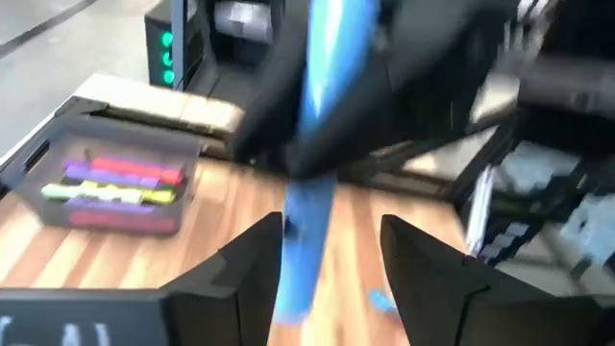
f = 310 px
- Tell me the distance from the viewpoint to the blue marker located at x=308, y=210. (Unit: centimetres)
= 11.0
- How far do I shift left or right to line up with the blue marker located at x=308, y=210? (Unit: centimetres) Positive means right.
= -1.0
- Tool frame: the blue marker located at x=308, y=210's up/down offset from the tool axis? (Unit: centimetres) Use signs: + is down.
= -0.7
